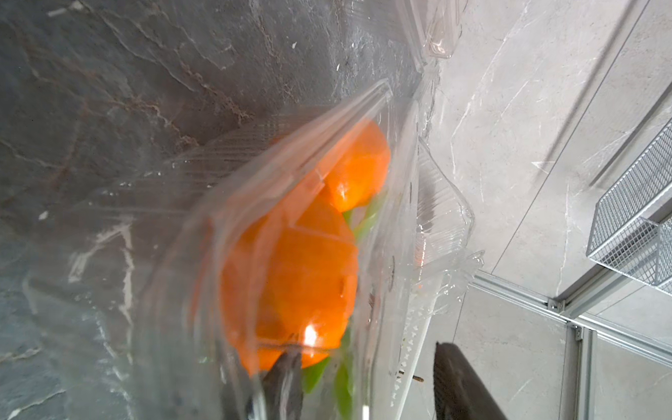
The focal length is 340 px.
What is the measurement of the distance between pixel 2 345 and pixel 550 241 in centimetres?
75.6

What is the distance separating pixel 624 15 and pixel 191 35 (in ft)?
1.38

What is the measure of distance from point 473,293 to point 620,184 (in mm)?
513

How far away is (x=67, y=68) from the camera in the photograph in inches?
3.77

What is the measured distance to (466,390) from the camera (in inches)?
2.98

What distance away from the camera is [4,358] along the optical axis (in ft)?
0.36

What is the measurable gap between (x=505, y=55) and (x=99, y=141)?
0.44 meters

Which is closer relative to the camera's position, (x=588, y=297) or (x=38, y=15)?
(x=38, y=15)

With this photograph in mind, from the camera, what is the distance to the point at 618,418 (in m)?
0.71

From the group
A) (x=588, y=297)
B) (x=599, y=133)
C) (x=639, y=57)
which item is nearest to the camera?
(x=639, y=57)

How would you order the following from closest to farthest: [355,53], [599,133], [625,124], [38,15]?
[38,15], [355,53], [625,124], [599,133]

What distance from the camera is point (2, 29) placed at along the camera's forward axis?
0.269ft

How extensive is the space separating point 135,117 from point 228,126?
44 mm

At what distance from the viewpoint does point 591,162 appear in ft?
1.52

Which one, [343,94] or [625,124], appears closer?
[343,94]

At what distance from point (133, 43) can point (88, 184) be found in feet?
0.14

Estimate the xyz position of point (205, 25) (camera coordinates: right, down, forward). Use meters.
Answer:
(-0.048, -0.065, 0.128)

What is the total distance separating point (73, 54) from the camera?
96 millimetres

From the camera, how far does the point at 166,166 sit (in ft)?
0.44

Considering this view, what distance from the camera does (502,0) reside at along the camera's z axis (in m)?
0.35

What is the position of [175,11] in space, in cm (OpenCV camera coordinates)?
(-5.4, -6.3, 11.6)

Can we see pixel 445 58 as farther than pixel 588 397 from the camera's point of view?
No

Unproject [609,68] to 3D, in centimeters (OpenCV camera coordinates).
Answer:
(32.0, -15.5, 35.5)
